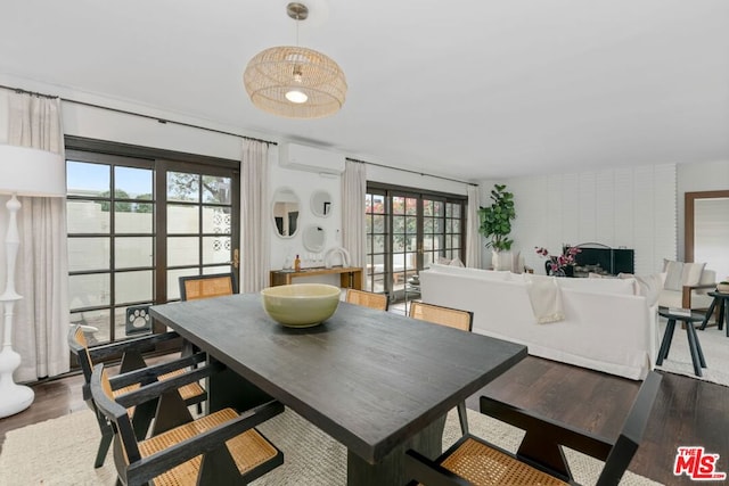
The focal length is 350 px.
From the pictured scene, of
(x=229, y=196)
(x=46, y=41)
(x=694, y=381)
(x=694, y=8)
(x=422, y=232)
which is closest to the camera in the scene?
(x=694, y=8)

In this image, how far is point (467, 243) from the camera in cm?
738

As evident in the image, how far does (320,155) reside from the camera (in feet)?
14.8

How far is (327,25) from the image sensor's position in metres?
2.01

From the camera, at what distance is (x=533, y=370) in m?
3.17

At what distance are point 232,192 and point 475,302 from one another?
3.01 metres

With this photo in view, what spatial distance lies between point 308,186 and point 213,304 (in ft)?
8.94

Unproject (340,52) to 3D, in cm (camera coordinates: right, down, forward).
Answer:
(-16, -125, 231)

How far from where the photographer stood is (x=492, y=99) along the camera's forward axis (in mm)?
3107

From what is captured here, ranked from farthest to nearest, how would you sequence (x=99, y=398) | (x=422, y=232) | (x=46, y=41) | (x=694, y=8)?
(x=422, y=232), (x=46, y=41), (x=694, y=8), (x=99, y=398)

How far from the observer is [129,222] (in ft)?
10.9

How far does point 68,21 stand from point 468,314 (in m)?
2.79

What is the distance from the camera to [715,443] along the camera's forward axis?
2070mm

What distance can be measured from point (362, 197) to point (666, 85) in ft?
11.4

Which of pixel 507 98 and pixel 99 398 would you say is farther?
pixel 507 98

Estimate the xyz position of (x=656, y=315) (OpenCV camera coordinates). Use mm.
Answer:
(2750, 686, 3303)

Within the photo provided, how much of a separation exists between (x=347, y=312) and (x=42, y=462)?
71.4 inches

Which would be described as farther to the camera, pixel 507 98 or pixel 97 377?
pixel 507 98

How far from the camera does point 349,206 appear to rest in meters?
5.03

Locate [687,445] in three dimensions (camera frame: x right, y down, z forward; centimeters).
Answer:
(189, 119, 205)

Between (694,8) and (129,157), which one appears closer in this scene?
(694,8)

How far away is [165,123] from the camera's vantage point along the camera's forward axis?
3434 mm

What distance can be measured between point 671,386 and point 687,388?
3.8 inches
